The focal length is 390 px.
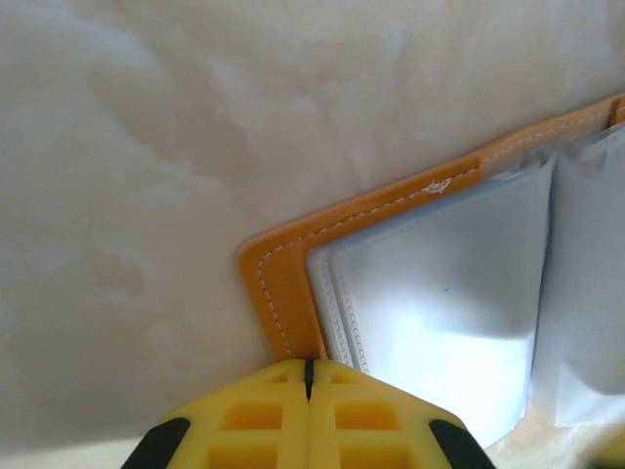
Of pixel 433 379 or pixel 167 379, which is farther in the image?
pixel 433 379

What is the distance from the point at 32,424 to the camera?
7.3 centimetres

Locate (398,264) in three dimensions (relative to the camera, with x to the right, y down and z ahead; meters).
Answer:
(0.021, 0.006, 0.086)

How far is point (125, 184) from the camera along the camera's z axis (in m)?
0.063

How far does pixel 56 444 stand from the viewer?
3.02 inches

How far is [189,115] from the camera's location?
0.207 ft

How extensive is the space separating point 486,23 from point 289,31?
0.044 m

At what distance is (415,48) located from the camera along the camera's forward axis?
75 mm

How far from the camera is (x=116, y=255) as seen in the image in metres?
0.067

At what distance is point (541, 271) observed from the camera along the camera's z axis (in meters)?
0.110

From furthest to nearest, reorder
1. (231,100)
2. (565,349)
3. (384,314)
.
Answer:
1. (565,349)
2. (384,314)
3. (231,100)

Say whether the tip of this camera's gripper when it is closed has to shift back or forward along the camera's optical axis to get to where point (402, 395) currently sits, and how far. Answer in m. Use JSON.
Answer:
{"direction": "back", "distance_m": 0.022}

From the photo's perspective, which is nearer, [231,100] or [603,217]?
[231,100]

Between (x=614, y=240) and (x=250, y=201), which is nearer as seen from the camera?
(x=250, y=201)

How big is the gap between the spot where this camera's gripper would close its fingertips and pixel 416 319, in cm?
3.0

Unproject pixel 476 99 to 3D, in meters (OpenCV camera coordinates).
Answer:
(0.038, -0.031, 0.085)

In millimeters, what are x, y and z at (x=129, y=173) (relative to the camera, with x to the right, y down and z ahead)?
(-29, -11, 63)

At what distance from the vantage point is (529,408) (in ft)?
0.466

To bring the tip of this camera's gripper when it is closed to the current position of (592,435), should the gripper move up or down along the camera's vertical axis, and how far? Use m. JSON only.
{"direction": "down", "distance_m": 0.068}

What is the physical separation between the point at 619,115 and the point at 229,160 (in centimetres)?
10.9

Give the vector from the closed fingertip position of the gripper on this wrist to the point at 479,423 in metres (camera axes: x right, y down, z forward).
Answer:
(0.057, 0.027, 0.033)

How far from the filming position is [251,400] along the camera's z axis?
0.233 feet

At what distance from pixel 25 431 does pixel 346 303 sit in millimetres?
68

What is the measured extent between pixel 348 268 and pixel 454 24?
54 mm

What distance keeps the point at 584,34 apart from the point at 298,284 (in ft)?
0.295

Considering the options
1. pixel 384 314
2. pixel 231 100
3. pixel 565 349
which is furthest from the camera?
pixel 565 349
